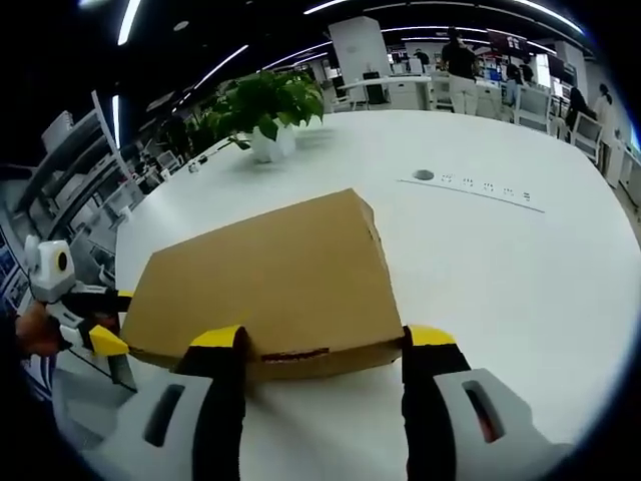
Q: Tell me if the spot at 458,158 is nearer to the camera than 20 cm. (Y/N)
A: N
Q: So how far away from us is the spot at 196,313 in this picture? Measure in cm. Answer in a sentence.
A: The spot at 196,313 lies at roughly 13.8 cm from the camera.
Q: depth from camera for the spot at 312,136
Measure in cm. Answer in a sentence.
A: The spot at 312,136 sits 71.0 cm from the camera.
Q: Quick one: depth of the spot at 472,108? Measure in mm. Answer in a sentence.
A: The spot at 472,108 is at a depth of 1619 mm.
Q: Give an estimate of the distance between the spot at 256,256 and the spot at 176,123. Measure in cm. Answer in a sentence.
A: The segment joining the spot at 256,256 and the spot at 176,123 has a length of 660.0 cm.
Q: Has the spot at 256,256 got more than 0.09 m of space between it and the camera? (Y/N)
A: Y
